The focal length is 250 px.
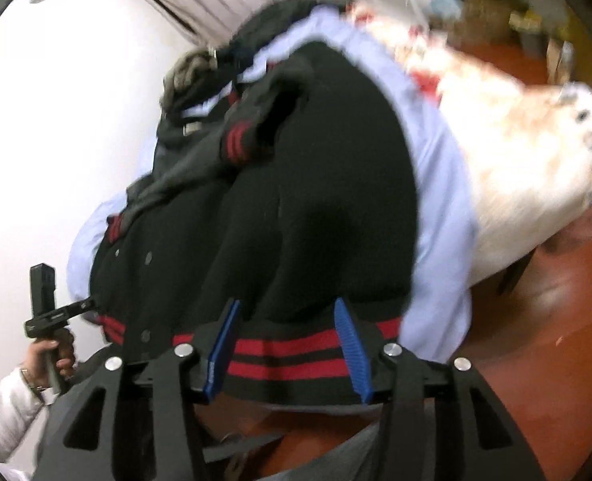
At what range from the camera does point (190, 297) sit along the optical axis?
0.192 meters

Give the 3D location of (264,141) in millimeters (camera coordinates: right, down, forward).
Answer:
(-28, -87, 202)

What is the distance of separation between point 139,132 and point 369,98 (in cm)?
120.9

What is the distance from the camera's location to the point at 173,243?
0.768 feet

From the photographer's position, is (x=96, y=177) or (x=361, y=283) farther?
(x=96, y=177)

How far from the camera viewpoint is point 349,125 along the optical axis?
154mm

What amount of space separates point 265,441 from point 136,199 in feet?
2.209

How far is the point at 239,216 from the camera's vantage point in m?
0.178

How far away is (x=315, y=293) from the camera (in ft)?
0.428

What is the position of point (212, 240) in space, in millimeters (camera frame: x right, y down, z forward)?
(-73, 0, 206)

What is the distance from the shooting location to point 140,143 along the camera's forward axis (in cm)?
94.6

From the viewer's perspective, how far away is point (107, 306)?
0.840ft

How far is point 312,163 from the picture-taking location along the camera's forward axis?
0.478 ft

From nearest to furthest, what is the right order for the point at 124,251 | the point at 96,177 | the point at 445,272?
the point at 445,272
the point at 124,251
the point at 96,177

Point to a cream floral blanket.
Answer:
(519, 168)

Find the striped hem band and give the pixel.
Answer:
[288,355]

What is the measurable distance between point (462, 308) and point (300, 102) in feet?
0.695

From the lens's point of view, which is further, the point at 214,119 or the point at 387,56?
the point at 214,119

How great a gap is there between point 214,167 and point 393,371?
0.242m
